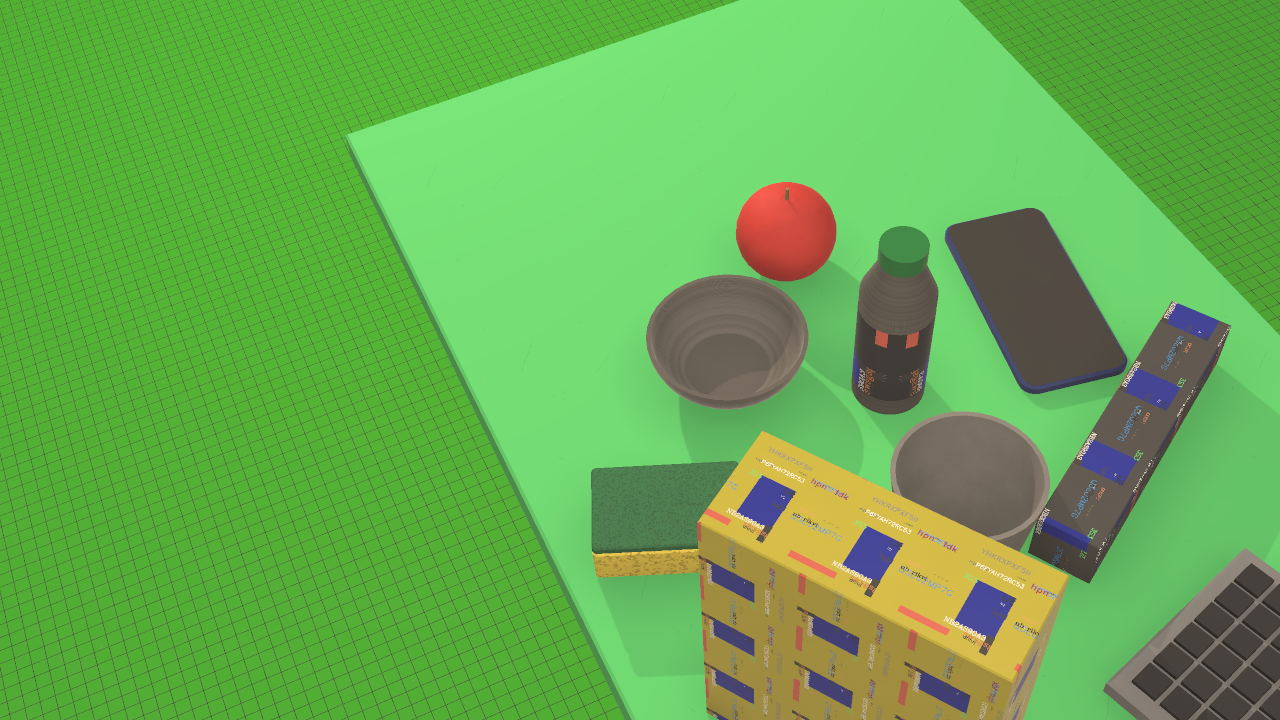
### depth from camera for the bottle at 895,324
0.92 m

### Estimate depth: the sponge at 651,516.
0.91 m

### Farther one, the box at 1128,442 or point 1119,157?
Point 1119,157

### Estimate depth: point 509,556.
1.85 m

### distance the sponge at 651,516 and point 23,401
1.41 m

### Distance of point 391,32 from the lens?
2.48 m

